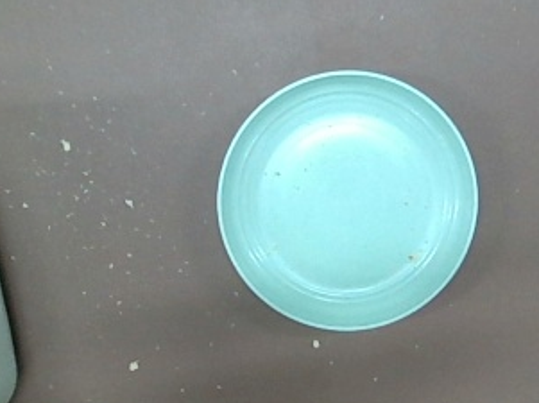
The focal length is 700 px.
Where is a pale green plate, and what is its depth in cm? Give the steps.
Position in the image: (346, 201)
Edge pixels: (217, 200), (479, 200)
Size in the image = 479 - 217 = 262 px
Physical size ≈ 19.9 cm
Depth = focal length * physical size / size in the image = 700 * 19.9 / 262 = 53.2 cm
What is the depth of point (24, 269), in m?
0.555
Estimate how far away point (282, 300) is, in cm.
54.7
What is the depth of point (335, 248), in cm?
55.3
